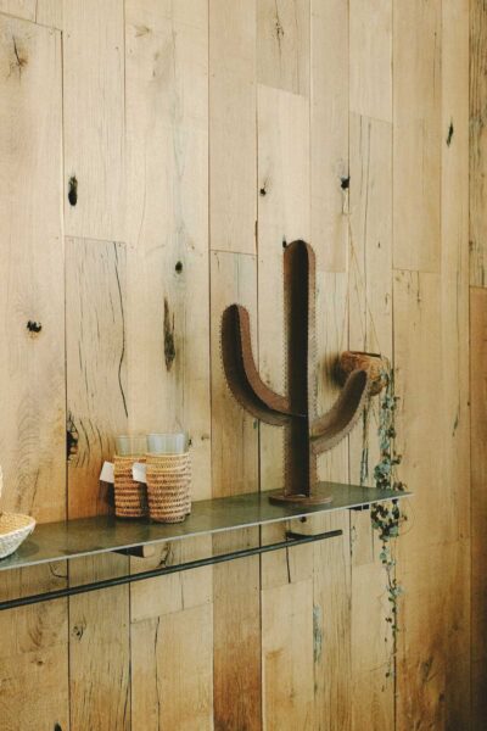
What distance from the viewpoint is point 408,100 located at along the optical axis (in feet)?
6.71

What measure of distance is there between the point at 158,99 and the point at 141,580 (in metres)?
0.95

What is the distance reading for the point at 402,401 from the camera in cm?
203

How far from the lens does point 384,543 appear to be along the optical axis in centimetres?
198

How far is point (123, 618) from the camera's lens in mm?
1474

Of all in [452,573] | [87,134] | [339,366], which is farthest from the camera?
[452,573]

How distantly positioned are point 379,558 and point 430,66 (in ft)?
4.35

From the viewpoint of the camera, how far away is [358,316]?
75.6 inches

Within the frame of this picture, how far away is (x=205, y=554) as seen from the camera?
5.29ft

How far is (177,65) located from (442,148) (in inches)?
34.9

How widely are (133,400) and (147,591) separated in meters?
0.38

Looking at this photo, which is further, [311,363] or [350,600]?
[350,600]

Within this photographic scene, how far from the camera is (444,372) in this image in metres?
2.14

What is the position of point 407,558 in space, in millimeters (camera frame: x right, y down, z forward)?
(436, 514, 2051)

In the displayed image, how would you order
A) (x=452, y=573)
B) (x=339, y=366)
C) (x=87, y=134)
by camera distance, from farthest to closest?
(x=452, y=573) > (x=339, y=366) > (x=87, y=134)

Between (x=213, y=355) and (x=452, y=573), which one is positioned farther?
(x=452, y=573)

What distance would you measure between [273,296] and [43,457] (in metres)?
0.64

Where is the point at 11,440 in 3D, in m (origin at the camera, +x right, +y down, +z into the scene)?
(-0.40, 0.13, 1.33)

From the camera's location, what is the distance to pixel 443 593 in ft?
7.09

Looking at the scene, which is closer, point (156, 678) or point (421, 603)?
point (156, 678)

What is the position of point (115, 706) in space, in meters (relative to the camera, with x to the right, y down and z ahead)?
(-0.24, 0.64, 1.46)

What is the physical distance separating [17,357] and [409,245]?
1.13 m

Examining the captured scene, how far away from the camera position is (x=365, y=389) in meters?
1.62
